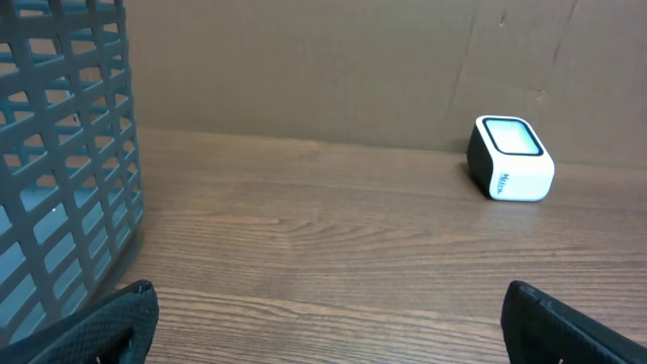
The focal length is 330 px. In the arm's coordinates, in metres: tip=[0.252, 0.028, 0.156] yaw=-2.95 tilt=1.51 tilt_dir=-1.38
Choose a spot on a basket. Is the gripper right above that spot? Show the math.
Basket: at (71, 187)
Where the gripper would land: below the picture
Error right in the picture ≈ -0.160 m
Error up in the picture ≈ 0.111 m
Picture right, in the arm's axes = (cos(yaw), sin(yaw)) = (cos(-2.95), sin(-2.95)) = (-0.982, -0.190)
Picture up, in the arm's axes = (-sin(yaw), cos(yaw)) = (0.190, -0.982)
Move = error right × picture right + error up × picture up = -0.160 × (-0.982, -0.190) + 0.111 × (0.190, -0.982) = (0.178, -0.079) m
New position = tip + move = (0.252, 0.028) + (0.178, -0.079) = (0.430, -0.051) m
Distance to move = √(0.178² + (-0.079)²) = 0.195 m
Lined up (within 0.02 m)? 0.195 ≥ 0.02, so no
